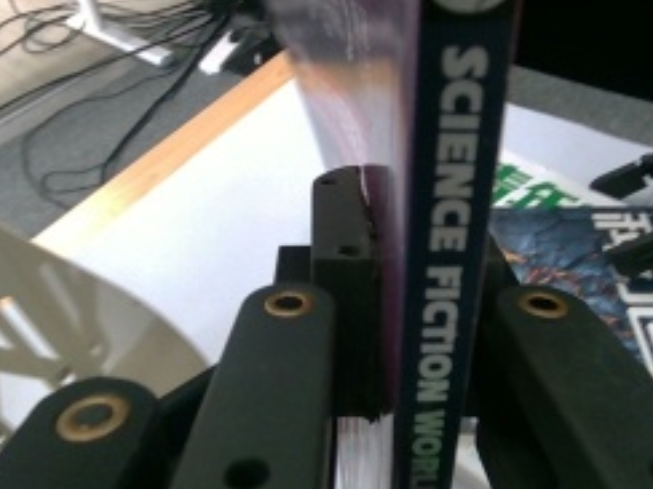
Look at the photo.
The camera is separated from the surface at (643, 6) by 92.7 centimetres.
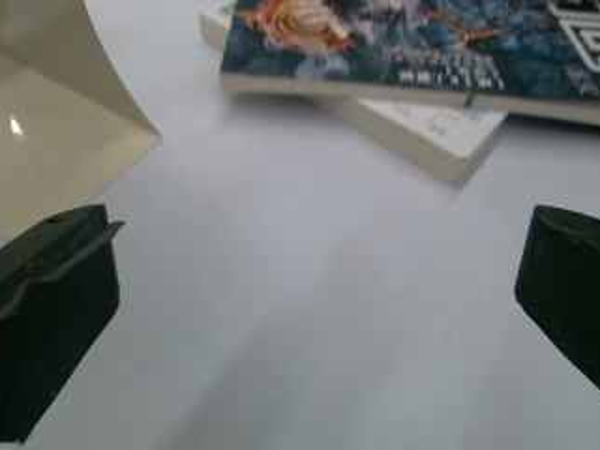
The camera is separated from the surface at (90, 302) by 7.4 centimetres.
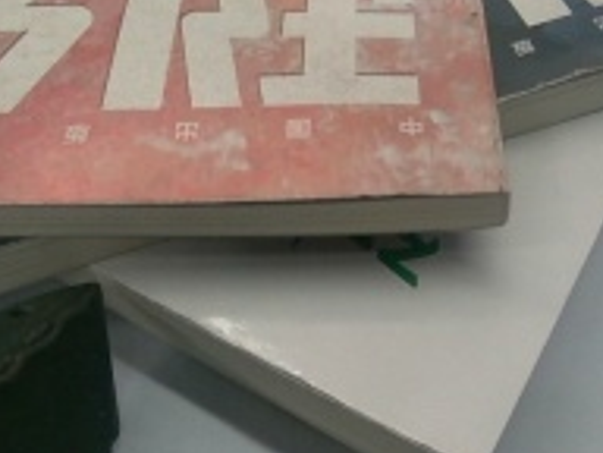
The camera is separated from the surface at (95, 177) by 8.2 centimetres.
